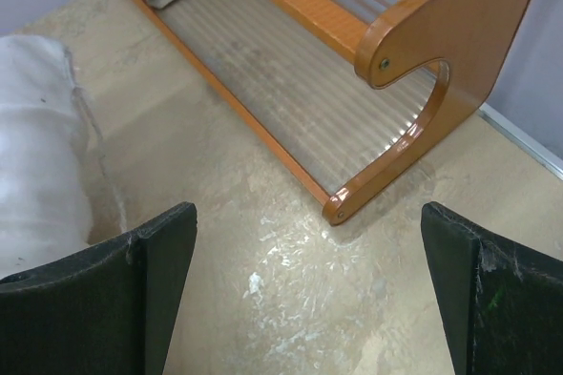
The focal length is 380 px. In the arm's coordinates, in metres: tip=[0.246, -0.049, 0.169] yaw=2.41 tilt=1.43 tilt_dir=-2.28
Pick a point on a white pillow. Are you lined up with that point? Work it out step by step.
White pillow: pixel (45, 209)
Spot straight below the gripper: (344, 295)
Gap right in the picture ~ -0.143 m
Gap up in the picture ~ 0.019 m
Picture right, in the arm's axes = (cos(yaw), sin(yaw)) = (cos(2.41), sin(2.41)) = (-0.744, 0.668)
Picture up, in the arm's axes = (-sin(yaw), cos(yaw)) = (-0.668, -0.744)
Move = gap right * picture right + gap up * picture up = -0.143 * (-0.744, 0.668) + 0.019 * (-0.668, -0.744) = (0.094, -0.110) m
New position = tip + move = (0.246, -0.049) + (0.094, -0.110) = (0.340, -0.159) m
Distance to move = sqrt(0.094**2 + (-0.110)**2) = 0.145 m
Lined up (within 0.02 m)? 0.145 >= 0.02, so no
